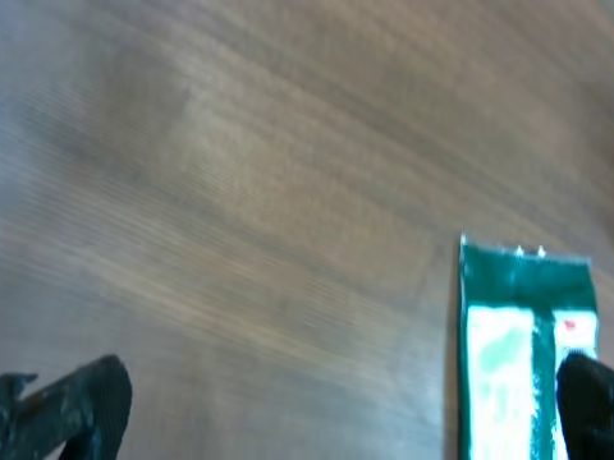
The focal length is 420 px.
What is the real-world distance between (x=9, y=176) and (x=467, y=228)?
240mm

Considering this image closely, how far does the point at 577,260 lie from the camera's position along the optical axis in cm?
30.1

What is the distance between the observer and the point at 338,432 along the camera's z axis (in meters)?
0.215

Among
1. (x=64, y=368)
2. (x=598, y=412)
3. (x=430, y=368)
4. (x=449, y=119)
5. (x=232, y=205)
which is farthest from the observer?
(x=449, y=119)

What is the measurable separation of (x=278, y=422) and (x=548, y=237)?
22.9 centimetres

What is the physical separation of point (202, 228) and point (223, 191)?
0.021 meters

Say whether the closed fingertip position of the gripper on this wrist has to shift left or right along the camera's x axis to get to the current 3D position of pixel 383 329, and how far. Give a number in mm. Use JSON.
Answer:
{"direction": "right", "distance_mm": 35}

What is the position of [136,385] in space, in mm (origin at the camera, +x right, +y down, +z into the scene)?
(-73, 67, 184)

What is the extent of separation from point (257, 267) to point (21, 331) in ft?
0.320

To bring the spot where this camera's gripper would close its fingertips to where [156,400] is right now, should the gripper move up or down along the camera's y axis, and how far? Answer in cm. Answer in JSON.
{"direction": "down", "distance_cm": 4.0}

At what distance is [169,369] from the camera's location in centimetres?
19.0

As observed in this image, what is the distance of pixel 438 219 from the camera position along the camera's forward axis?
255 millimetres

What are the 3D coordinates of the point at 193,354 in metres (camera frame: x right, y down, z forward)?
(-0.051, 0.057, 0.194)

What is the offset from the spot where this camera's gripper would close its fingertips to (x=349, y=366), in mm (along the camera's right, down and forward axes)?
(15, 39, 127)

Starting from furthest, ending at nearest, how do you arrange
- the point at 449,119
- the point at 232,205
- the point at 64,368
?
the point at 449,119 > the point at 232,205 > the point at 64,368

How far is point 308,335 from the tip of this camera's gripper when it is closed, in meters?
0.122

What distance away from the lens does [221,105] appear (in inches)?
8.37

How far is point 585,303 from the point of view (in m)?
0.294

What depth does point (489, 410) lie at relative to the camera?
0.242 metres

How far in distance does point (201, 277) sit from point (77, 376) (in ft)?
0.382

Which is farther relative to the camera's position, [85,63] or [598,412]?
[85,63]

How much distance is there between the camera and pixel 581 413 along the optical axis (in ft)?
0.256

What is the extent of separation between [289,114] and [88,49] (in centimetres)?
9.5

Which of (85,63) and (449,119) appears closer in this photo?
(85,63)

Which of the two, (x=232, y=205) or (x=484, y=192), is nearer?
(x=232, y=205)

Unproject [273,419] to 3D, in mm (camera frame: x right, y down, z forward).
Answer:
(-16, 92, 204)

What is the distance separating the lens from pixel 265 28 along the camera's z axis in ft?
0.741
